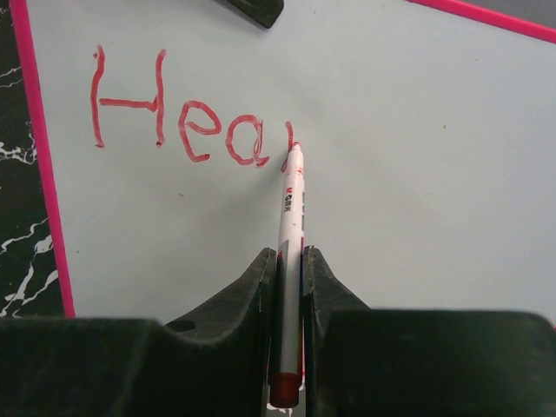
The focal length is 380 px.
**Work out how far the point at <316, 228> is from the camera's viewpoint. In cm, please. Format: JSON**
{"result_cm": 23.4}

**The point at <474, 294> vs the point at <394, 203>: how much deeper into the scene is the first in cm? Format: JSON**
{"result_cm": 5.7}

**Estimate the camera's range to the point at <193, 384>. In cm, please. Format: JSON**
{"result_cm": 5.0}

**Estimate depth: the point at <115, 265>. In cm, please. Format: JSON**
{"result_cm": 23.7}

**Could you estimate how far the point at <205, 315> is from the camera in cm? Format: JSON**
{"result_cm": 8.3}

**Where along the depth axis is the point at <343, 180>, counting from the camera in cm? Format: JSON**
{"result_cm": 21.6}

